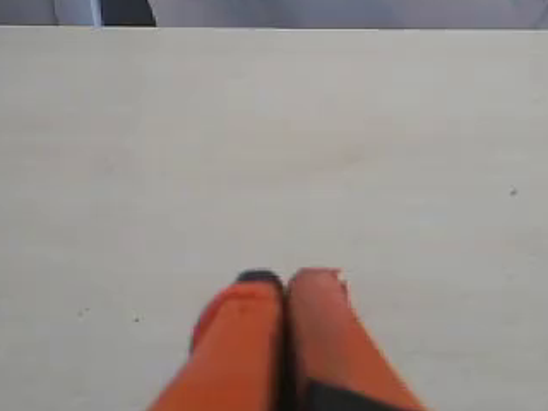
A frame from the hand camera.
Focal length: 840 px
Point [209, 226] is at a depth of 465 millimeters.
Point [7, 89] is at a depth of 616 millimeters.
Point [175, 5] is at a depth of 884 millimeters.
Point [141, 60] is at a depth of 648 millimeters.
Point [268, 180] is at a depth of 500 millimeters.
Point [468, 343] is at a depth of 386 millimeters.
